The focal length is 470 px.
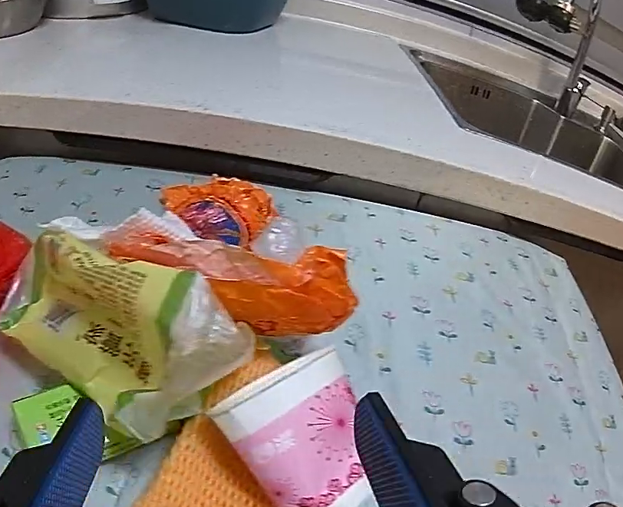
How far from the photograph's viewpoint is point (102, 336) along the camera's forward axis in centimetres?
21.7

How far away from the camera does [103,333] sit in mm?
217

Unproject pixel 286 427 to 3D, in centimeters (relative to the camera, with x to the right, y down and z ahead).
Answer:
(-1.0, 8.2, 21.4)

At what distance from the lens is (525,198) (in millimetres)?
491

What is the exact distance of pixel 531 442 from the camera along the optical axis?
30.3 cm

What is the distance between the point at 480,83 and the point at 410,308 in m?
0.712

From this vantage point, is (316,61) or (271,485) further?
(316,61)

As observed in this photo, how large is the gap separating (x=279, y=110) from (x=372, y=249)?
17.0 centimetres

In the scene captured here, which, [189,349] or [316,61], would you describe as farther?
[316,61]

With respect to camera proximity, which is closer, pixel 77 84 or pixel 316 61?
pixel 77 84

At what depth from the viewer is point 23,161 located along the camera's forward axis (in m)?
0.439

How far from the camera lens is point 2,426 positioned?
22.1 cm

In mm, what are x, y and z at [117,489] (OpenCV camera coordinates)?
(-100, 128, 216)

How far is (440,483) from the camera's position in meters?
0.084

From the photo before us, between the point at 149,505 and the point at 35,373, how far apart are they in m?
0.123

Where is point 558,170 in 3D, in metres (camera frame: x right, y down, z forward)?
(0.330, -0.110, 0.557)

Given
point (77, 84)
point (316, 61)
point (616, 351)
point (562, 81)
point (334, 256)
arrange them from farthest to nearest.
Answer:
1. point (562, 81)
2. point (616, 351)
3. point (316, 61)
4. point (77, 84)
5. point (334, 256)

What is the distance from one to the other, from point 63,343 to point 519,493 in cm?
30.1

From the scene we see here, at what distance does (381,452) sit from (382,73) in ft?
2.164

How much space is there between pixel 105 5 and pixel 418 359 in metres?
0.700

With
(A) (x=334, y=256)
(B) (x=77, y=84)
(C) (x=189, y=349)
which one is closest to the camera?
(C) (x=189, y=349)

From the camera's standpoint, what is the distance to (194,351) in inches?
7.00

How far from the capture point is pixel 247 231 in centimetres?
38.8
